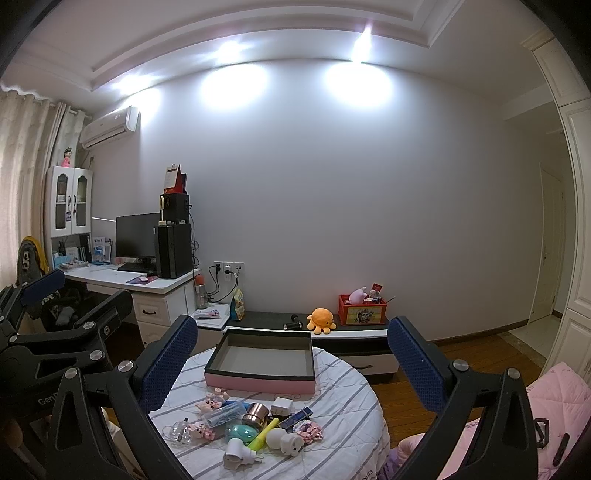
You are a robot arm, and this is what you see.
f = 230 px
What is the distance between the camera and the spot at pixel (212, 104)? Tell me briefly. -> The spot at pixel (212, 104) sits 1.53 m from the camera.
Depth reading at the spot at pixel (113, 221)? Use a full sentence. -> Relative to the camera, the spot at pixel (113, 221) sits at a depth of 1.69 m.
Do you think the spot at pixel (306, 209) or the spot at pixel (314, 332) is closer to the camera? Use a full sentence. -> Depth-wise, of the spot at pixel (306, 209) and the spot at pixel (314, 332), the nearer is the spot at pixel (314, 332).
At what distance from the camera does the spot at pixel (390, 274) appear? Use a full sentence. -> From the lens, the spot at pixel (390, 274) is about 1.65 m away.
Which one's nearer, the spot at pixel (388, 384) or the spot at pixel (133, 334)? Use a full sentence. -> Comparing the spot at pixel (388, 384) and the spot at pixel (133, 334), the smaller distance from the camera belongs to the spot at pixel (388, 384).
